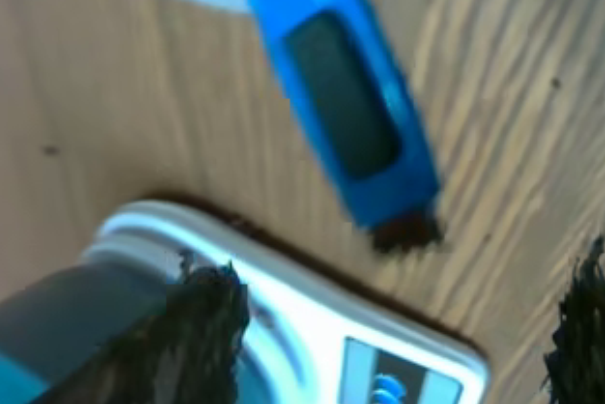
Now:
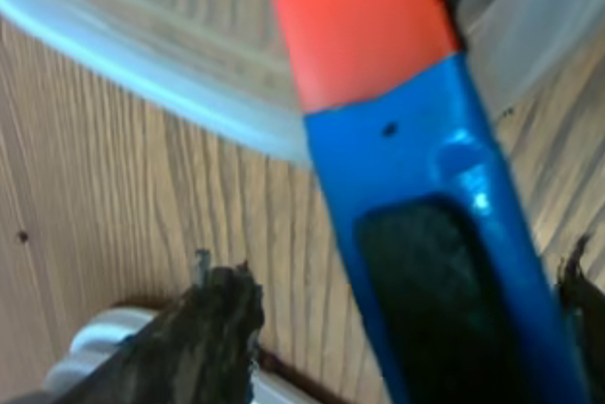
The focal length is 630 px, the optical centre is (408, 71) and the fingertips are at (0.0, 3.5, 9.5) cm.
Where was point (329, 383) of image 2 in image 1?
[314, 251]
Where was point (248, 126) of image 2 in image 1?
out of view
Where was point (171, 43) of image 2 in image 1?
out of view
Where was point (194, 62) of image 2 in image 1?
out of view
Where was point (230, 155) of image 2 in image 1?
[219, 60]
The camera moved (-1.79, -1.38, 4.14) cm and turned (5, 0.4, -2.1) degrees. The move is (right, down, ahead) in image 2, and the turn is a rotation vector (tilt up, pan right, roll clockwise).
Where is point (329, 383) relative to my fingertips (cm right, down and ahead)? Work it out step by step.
In image 1: (314, 251)
Lens distortion: small
Corrected for the turn = (314, 251) rotated by (-5, -0.4, 2.1) degrees = (299, 309)
Parallax in y = 309 - 383 = -74 px
Pixels from centre = 309 - 71 = 238 px
Depth = (focal length * move down - pixels from centre * move ahead) / parallax = (630 * (-1.38) - 238 * 4.14) / (-74) = (-869.4 - 985.32) / (-74) = -1854.72 / (-74) = 25.1 cm
Right of the camera = (x - centre x) * depth / focal length = (329 - 408) * 25.1 / 630 = -3.1 cm
Down from the camera = (y - centre y) * depth / focal length = (383 - 71) * 25.1 / 630 = 12.4 cm
Offset = (right, down, depth) - fingertips = (-3.1, 12.4, 25.1) - (0.0, 3.5, 9.5) = (-3.1, 8.9, 15.6) cm
Is that point where the fingertips would close? no
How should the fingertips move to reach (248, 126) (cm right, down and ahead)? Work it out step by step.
In image 1: out of view, so can't triangulate
Depth by eye: about 8.5 cm
Right of the camera = (x - centre x) * depth / focal length = (248 - 408) * 8.5 / 630 = -2.2 cm
Down from the camera = (y - centre y) * depth / focal length = (126 - 71) * 8.5 / 630 = 0.7 cm
Offset = (right, down, depth) - fingertips = (-2.2, 0.7, 8.5) - (0.0, 3.5, 9.5) = (-2.2, -2.8, -1.0) cm
Is that point where the fingertips would close? no
